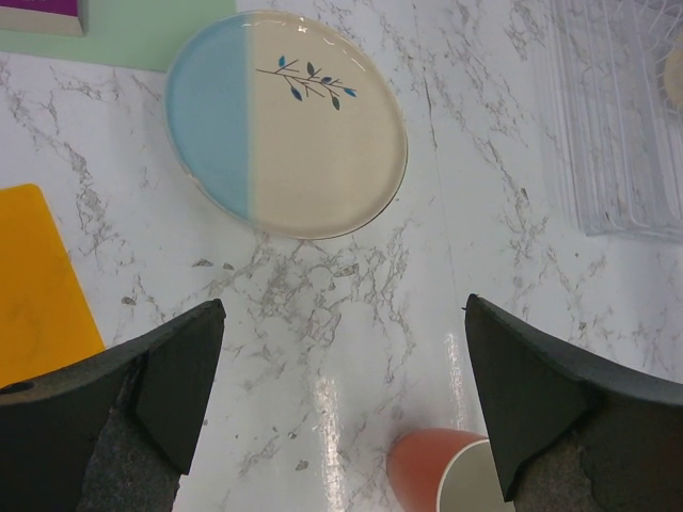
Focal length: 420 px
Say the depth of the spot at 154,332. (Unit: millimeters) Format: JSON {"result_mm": 111}
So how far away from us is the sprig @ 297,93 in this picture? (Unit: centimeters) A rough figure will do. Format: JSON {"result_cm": 36}
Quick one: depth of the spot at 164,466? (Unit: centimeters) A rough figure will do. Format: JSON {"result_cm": 10}
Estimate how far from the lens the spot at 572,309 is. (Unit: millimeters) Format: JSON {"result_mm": 465}
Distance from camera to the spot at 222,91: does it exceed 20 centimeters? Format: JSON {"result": true}
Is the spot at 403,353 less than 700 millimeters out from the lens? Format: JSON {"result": true}
